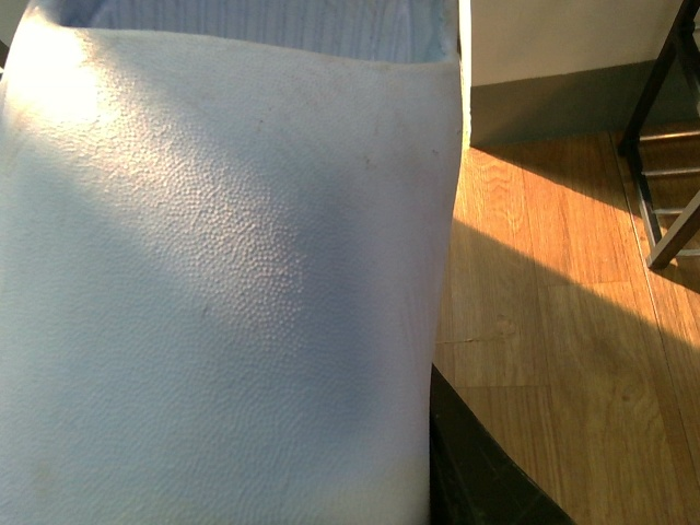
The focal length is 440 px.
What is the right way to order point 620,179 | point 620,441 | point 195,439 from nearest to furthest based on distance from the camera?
1. point 195,439
2. point 620,441
3. point 620,179

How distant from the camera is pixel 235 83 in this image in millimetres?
68

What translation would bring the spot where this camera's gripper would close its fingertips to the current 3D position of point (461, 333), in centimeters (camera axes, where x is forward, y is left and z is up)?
(44.6, -13.1, -5.9)

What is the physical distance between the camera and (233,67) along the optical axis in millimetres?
69

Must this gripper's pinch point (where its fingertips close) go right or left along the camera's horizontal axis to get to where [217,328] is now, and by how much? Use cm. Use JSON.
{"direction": "left", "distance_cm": 2.8}

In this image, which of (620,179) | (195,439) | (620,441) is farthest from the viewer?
(620,179)

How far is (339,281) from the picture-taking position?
0.07m

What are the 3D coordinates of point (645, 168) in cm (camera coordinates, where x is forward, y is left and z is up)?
(56.6, -38.8, 13.1)

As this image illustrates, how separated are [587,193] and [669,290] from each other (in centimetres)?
16.3

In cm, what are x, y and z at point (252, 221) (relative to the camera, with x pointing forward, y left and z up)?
(6.3, 1.4, 0.7)

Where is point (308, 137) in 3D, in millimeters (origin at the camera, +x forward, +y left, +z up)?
(67, 6, 20)

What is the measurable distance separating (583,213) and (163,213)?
624mm

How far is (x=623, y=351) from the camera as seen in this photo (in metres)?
0.49

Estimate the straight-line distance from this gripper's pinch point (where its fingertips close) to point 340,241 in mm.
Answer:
45

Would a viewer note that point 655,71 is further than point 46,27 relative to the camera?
Yes

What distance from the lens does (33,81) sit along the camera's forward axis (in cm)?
6.8

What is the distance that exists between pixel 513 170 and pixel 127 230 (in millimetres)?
654

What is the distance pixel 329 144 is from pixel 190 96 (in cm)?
2.3

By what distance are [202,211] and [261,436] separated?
3.3 cm

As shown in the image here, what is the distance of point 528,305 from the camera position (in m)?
0.54

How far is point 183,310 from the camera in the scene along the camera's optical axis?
0.06 metres

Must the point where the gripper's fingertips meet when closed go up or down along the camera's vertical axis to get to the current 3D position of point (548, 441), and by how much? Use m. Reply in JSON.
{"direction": "down", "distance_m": 0.166}

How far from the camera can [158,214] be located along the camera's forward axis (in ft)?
0.21

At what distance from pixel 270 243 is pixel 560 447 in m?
0.51

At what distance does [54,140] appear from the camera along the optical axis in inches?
2.56

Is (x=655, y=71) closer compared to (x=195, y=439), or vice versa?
(x=195, y=439)

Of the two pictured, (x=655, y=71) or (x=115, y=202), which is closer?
(x=115, y=202)
